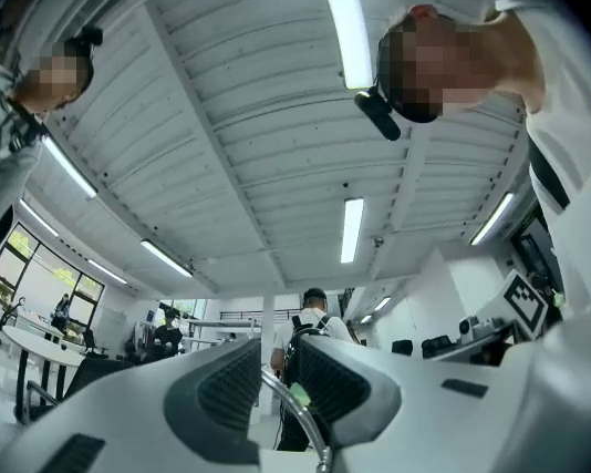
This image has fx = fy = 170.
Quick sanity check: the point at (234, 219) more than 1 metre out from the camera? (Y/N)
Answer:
Y.
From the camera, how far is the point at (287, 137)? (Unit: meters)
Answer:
~1.59 metres.
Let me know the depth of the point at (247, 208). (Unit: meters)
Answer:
~2.10 metres.
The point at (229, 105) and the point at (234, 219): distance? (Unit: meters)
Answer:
~1.44 metres.
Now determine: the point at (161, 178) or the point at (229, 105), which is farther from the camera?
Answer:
The point at (161, 178).
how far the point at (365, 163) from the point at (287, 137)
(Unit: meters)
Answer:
~0.94 metres.
